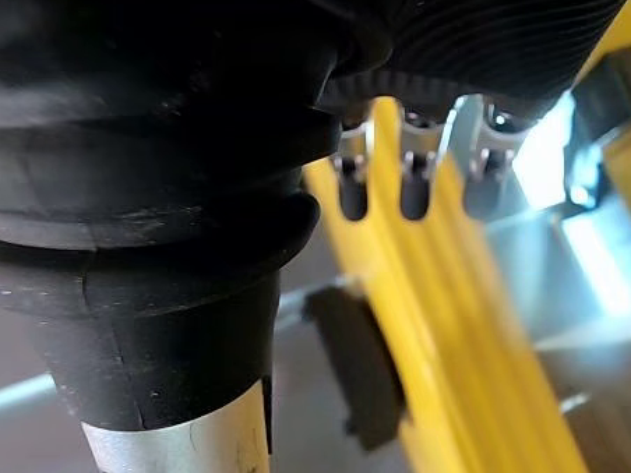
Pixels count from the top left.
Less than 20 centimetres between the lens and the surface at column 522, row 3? yep
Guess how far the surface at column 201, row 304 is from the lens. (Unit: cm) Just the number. 6.2
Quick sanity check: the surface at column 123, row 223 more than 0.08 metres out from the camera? nope
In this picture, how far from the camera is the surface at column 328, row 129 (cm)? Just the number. 7.4
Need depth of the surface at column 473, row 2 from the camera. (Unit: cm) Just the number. 8.2
